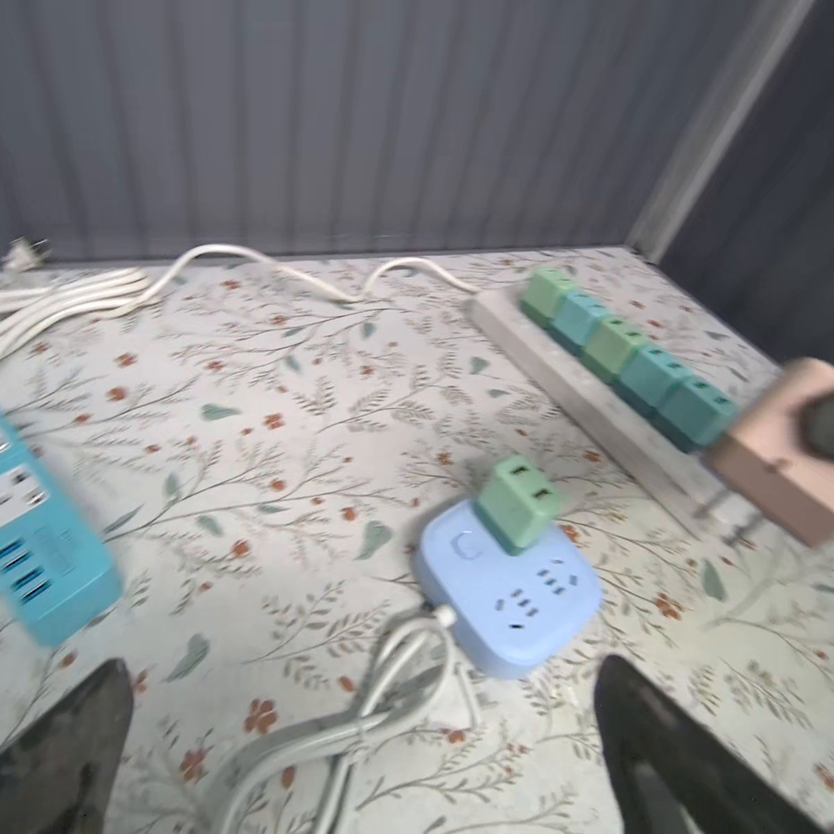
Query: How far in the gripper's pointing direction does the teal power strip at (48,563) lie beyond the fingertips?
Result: Still 134 mm.
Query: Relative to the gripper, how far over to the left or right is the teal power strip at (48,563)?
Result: Around 167 mm to the left.
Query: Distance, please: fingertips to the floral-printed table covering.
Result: Around 300 mm to the floral-printed table covering.
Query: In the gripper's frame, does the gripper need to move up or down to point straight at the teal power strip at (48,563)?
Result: It's down in the gripper's frame.
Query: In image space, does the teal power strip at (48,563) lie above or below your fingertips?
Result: In the shot, the teal power strip at (48,563) is above the fingertips.
